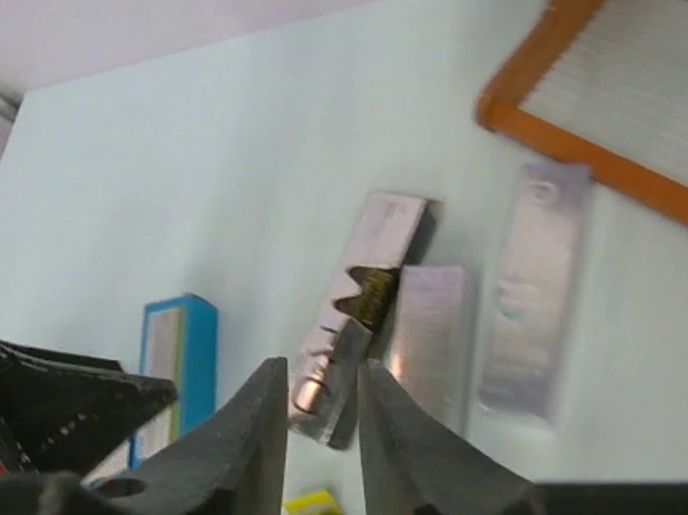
Work out how far the point at (91, 313) is from the camera's viewpoint. (Unit: millimeters)

610 millimeters.

So how far away from us is the point at (225, 136) in this picture, in millimeters?

624 millimeters.

Please determine how far apart the point at (535, 192) and the point at (91, 313) are. (Unit: millimeters)

434 millimeters.

the point at (294, 448) or the point at (260, 149) nearer to camera

The point at (294, 448).

The point at (444, 184) nearer to the lens than the point at (516, 289)?

No.

